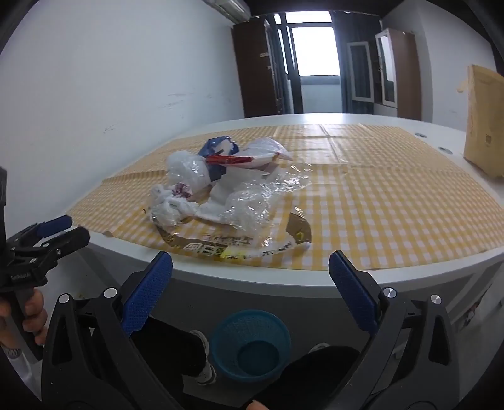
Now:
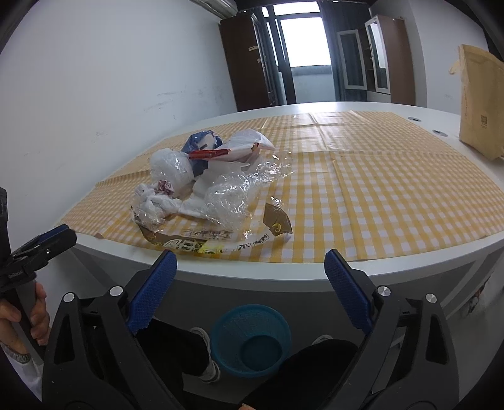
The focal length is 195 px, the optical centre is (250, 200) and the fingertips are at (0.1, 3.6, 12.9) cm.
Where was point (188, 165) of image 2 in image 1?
[205, 169]
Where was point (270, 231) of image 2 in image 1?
[293, 240]
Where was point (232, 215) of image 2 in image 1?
[255, 222]
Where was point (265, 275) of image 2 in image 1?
[287, 281]
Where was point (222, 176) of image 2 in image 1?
[244, 183]
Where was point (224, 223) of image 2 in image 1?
[247, 229]
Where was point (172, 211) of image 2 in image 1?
[189, 214]
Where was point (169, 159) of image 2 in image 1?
[187, 162]
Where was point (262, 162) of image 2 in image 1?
[281, 171]
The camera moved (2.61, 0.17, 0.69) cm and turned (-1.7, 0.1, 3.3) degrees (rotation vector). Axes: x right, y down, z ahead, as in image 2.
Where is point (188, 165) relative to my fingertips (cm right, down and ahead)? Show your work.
Same point in image 1: (205, 169)
Lens distortion: too large to triangulate
Estimated depth ≈ 32.8 cm
Right of the camera ≈ -11.0 cm
Down from the camera ≈ -6.3 cm
Offset = (right, down, depth) − fingertips = (-11.0, -6.3, 32.8) − (0.1, 3.6, 12.9) = (-11.1, -9.9, 19.9) cm
Would closing now pinch that exact spot? no
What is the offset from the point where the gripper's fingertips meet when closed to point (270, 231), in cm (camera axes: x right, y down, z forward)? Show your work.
Same point in image 1: (293, 240)
Lens distortion: too large to triangulate
Estimated depth ≈ 21.9 cm
Right of the camera = (x − centre x) × depth ÷ focal length = (270 − 250) × 21.9 ÷ 195 = 2.2 cm
Down from the camera = (y − centre y) × depth ÷ focal length = (231 − 200) × 21.9 ÷ 195 = 3.5 cm
Offset = (right, down, depth) − fingertips = (2.2, 3.5, 21.9) − (0.1, 3.6, 12.9) = (2.1, -0.1, 9.0) cm
Would closing now pinch that exact spot? no
